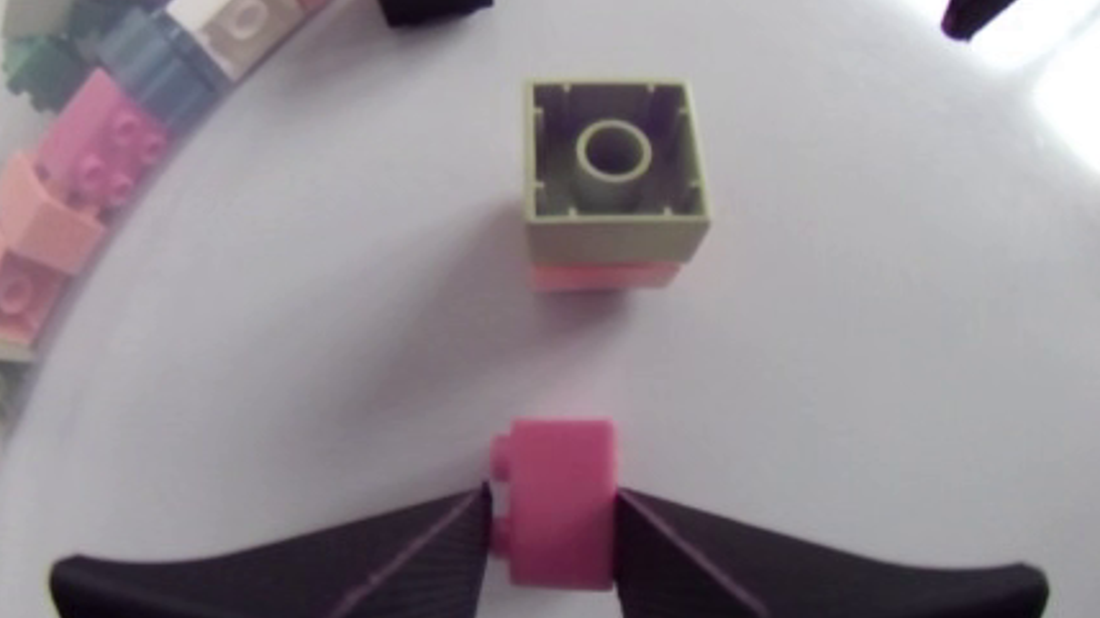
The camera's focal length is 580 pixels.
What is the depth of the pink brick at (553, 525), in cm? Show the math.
Actual span ~ 3.1 cm
Endpoints: (553, 421), (553, 588)
Span in pixels = 588 - 421 = 167 px
Depth = focal length * actual span / span in pixels = 580 * 3.1 / 167 = 10.8 cm
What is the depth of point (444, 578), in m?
0.079
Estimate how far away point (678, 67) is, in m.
0.149
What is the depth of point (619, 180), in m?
0.098
